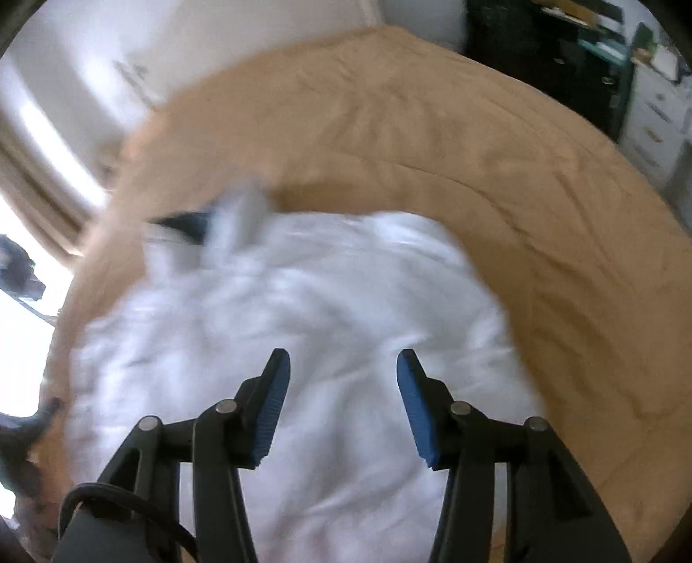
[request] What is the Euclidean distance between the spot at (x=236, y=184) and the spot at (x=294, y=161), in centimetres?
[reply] 11.4 centimeters
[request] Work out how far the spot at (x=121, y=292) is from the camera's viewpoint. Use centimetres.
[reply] 39.6 centimeters
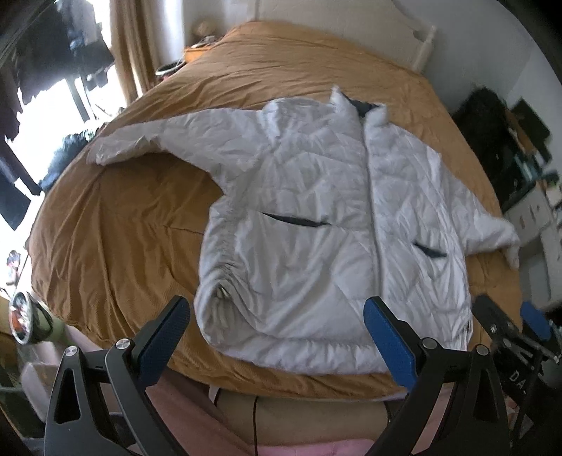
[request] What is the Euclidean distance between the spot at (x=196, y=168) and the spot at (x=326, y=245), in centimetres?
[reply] 31.3 centimeters
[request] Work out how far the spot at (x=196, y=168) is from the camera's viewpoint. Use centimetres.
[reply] 43.0 centimeters
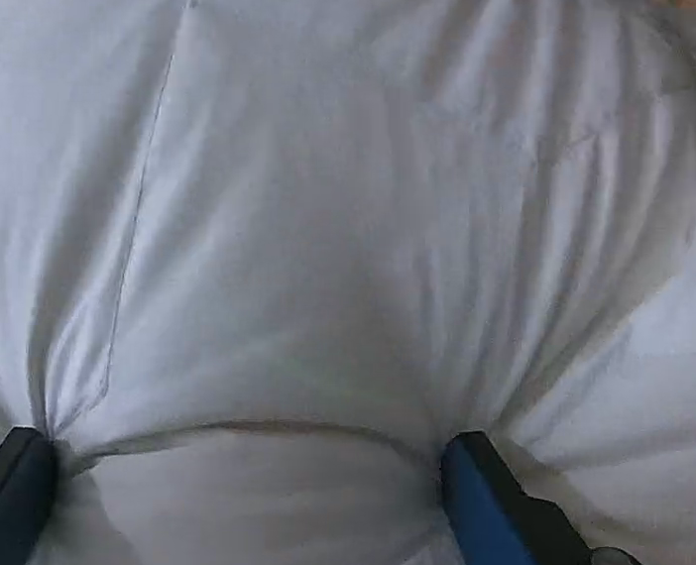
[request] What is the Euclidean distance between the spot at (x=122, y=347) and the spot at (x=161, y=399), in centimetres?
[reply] 1.2 centimeters
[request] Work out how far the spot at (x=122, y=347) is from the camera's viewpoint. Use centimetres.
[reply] 10.1 centimeters
